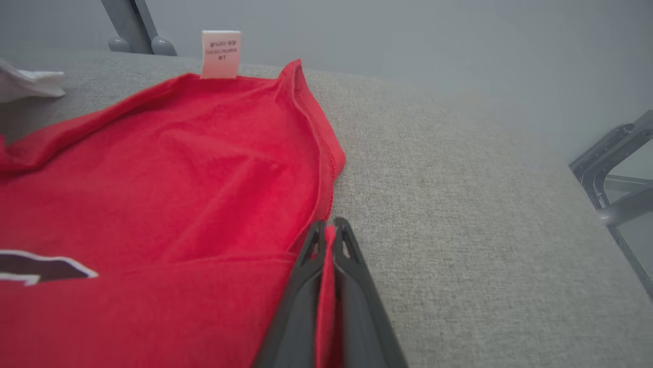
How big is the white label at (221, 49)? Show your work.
Physical span ≈ 2.8 cm
Endpoints: (221, 30), (221, 78)
Apparent span = 78 − 30 = 48 px
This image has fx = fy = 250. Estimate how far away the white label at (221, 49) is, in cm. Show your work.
Depth = focal length × physical span / apparent span = 250 × 2.8 / 48 = 14.6 cm
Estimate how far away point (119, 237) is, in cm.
10.3
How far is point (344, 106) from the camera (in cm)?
19.1
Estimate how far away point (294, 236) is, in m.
0.11
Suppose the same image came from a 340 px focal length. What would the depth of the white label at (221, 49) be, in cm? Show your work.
Depth = focal length × physical span / apparent span = 340 × 2.8 / 48 = 19.8 cm
